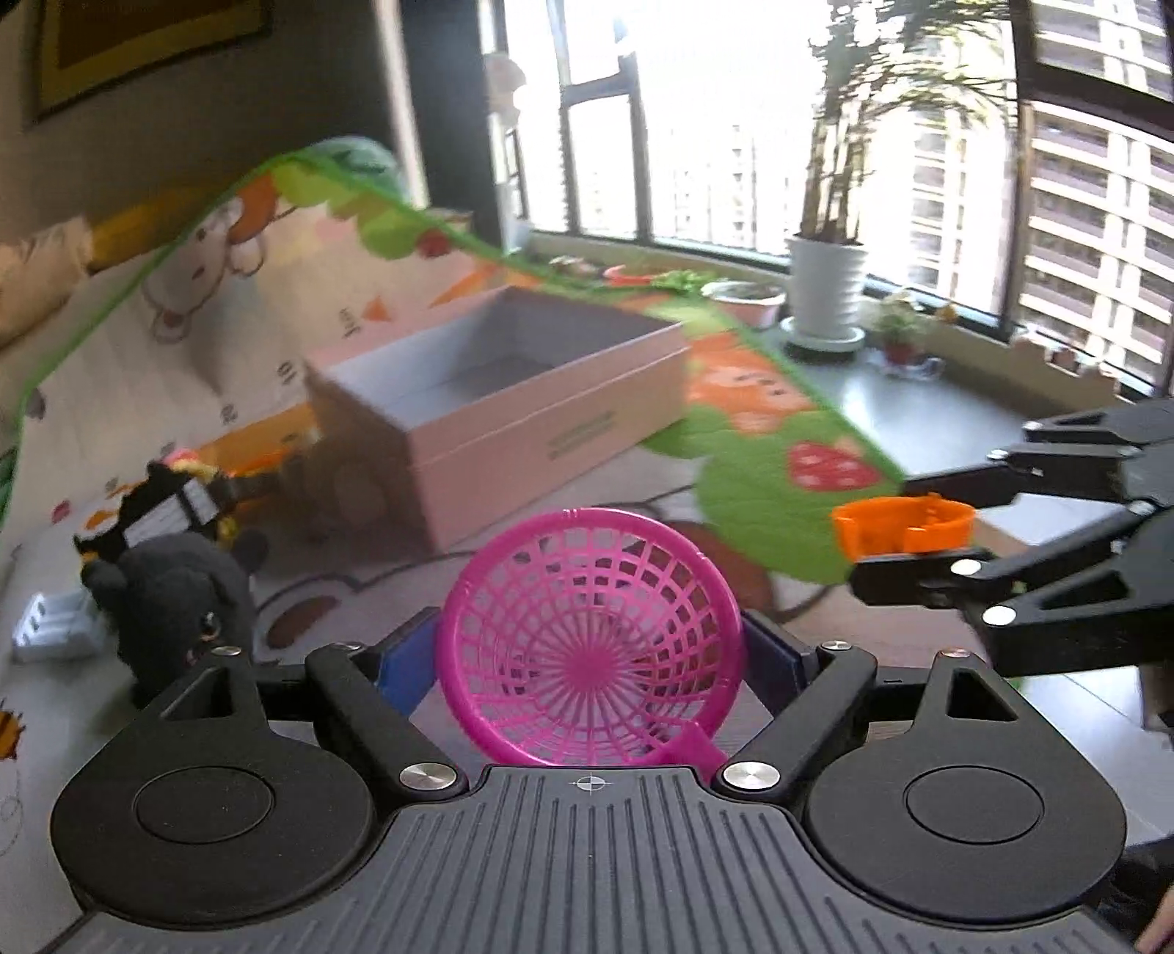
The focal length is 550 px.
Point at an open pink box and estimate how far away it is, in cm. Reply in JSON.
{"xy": [513, 434], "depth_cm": 29.9}
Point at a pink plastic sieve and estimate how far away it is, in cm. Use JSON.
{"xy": [587, 638], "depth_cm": 13.4}
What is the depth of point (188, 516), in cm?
27.9
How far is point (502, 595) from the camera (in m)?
0.13
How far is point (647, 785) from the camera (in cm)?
6.0
